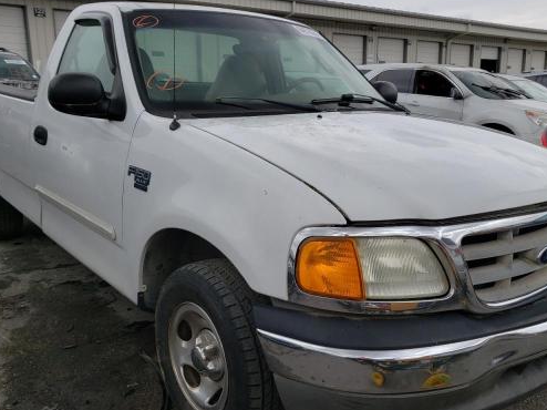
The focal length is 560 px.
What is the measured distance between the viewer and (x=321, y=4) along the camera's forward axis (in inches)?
775

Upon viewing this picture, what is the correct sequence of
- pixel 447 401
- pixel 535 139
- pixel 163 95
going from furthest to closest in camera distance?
1. pixel 535 139
2. pixel 163 95
3. pixel 447 401

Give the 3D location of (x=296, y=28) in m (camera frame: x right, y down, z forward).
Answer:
(0.15, -1.12, 3.57)

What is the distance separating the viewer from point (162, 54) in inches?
110

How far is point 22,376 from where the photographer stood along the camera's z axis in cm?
283

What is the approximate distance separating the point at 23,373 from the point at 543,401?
8.47ft

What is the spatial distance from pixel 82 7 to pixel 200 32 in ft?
3.02

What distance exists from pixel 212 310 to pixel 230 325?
0.10m

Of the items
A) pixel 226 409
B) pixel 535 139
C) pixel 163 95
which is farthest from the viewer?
pixel 535 139

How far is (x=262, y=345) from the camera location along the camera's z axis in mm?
1768

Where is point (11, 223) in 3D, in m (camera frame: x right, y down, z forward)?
(-2.28, 0.16, 4.89)

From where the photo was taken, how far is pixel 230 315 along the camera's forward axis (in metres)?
1.90

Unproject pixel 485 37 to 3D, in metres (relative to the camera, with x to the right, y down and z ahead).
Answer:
(10.34, -8.17, 27.27)

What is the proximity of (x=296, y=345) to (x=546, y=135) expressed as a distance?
3.71m

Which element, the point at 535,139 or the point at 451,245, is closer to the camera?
the point at 451,245

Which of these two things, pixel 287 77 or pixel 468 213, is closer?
pixel 468 213

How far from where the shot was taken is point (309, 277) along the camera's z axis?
1724 mm

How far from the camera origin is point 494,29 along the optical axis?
27.0 m

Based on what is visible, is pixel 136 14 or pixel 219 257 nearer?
pixel 219 257

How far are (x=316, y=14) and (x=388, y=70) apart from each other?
10943mm

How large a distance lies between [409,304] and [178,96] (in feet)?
4.90

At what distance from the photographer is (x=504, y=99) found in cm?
826

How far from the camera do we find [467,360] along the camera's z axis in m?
1.65
